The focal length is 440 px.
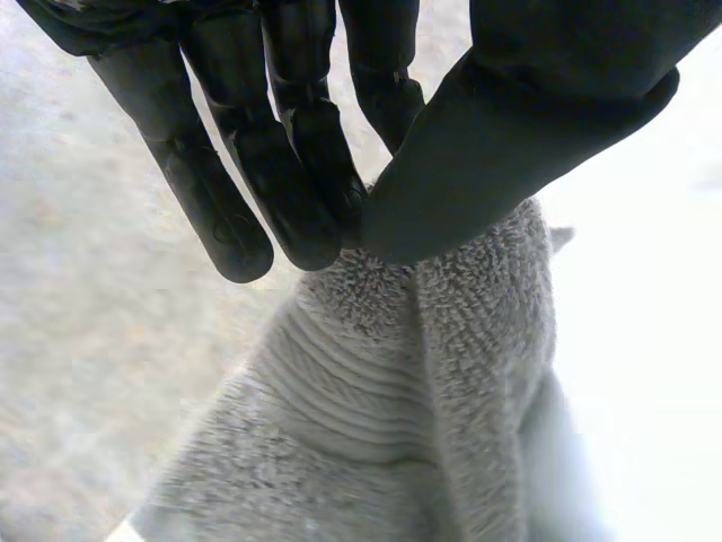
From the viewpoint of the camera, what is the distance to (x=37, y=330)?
1.986 feet

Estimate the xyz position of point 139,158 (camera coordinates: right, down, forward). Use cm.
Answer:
(-33.1, -17.3, 65.5)

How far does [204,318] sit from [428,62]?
62.2 cm

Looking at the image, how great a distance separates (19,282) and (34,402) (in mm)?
166

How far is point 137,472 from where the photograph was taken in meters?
0.650

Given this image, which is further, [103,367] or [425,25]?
[425,25]

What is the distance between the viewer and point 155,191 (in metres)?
0.663

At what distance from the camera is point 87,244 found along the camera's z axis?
24.75 inches

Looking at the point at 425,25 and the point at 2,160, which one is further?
the point at 425,25

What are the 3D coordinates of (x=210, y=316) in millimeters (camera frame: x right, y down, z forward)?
(-237, 65, 690)

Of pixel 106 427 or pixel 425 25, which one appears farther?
pixel 425 25

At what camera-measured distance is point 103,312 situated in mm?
635

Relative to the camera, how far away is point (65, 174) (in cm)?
62.0

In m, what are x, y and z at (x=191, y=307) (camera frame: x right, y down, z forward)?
(-0.263, 0.051, 0.680)

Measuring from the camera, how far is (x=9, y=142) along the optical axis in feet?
1.957

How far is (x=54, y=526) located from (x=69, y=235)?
407mm

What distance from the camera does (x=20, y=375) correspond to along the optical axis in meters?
0.598

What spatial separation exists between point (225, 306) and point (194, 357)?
90 mm

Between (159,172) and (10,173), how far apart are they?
0.186 metres

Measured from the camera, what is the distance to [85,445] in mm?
625

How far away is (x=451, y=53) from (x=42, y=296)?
32.04 inches
